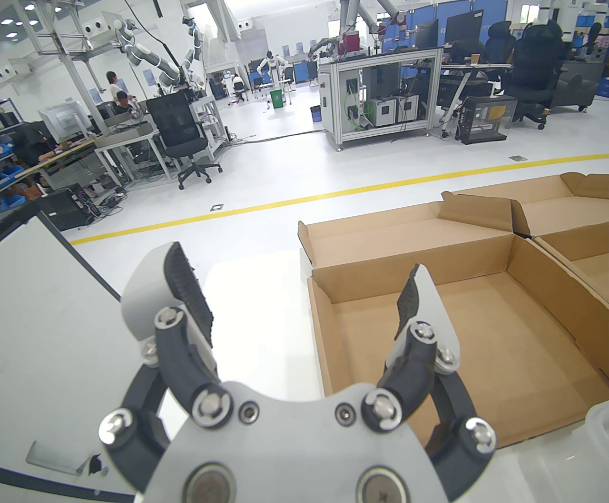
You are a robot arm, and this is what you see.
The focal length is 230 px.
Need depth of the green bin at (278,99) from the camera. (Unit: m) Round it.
5.38
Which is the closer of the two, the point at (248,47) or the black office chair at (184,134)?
black office chair at (184,134)
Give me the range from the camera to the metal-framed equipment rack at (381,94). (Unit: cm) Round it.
278
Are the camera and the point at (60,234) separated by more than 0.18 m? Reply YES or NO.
YES
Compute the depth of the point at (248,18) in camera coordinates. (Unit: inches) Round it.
190
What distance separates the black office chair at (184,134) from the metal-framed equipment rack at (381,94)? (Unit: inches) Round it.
99
